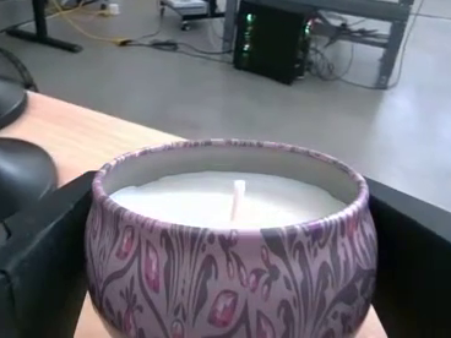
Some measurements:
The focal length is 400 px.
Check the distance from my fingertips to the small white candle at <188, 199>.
Something like 15 millimeters.
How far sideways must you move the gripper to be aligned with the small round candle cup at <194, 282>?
Should be 10 millimeters to the left.
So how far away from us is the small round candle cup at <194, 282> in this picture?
Its depth is about 65 millimeters.
